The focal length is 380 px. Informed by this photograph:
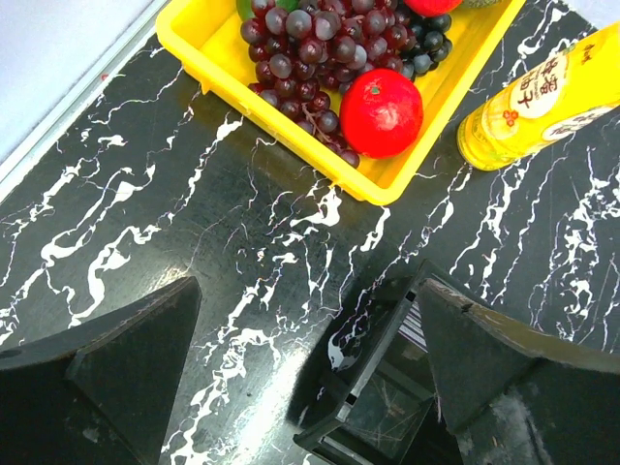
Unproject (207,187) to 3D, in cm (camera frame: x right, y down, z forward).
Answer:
(-9.7, -4.5, 35.3)

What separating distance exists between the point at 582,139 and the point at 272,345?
1.441 ft

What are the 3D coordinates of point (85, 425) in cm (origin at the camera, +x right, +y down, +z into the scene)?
(-4.5, 3.8, 7.5)

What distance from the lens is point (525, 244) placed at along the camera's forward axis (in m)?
0.416

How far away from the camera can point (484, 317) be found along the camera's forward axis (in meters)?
0.101

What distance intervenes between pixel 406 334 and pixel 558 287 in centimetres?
21.4

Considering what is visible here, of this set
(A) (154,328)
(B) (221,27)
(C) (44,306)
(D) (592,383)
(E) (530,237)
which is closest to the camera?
(D) (592,383)

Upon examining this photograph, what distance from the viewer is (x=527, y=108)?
0.318m

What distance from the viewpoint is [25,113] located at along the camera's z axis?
0.320m

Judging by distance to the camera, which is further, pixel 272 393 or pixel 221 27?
pixel 221 27

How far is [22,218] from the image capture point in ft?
1.041

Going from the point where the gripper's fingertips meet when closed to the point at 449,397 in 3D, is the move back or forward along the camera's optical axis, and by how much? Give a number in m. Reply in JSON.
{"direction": "back", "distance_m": 0.037}

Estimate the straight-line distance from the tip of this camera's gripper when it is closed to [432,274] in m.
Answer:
0.183

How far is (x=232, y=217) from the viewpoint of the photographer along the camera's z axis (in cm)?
35.4

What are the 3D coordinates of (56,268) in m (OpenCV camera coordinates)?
(-0.216, 0.028, 0.317)

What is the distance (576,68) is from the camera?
0.277 meters

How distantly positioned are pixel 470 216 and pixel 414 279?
0.148 metres

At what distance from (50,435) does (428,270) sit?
0.921 feet

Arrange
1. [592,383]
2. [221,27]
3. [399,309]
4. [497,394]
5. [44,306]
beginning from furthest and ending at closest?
[221,27], [44,306], [399,309], [497,394], [592,383]

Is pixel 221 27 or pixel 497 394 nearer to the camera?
pixel 497 394

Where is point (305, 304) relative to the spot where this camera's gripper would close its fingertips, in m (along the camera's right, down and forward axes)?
(-0.004, 0.045, 0.207)

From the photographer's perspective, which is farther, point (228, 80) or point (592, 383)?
point (228, 80)

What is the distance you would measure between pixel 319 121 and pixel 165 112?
0.146 meters

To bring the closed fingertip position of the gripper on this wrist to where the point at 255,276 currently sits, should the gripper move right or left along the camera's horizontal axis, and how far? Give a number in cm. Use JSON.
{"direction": "left", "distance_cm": 5.0}

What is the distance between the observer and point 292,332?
0.350 meters

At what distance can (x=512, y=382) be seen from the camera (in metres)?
0.079

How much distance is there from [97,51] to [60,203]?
146 millimetres
